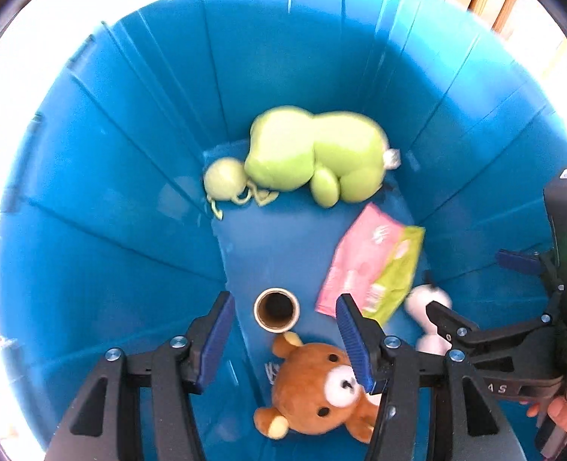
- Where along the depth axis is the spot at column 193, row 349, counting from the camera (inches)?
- 2.7 inches
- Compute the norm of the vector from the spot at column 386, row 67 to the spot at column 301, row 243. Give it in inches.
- 10.8 inches
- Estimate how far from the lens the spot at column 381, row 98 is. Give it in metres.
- 0.278 metres
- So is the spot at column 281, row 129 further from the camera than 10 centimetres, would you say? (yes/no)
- yes
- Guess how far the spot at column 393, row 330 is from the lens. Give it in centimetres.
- 26.6 centimetres
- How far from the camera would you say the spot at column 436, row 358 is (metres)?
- 0.065 metres
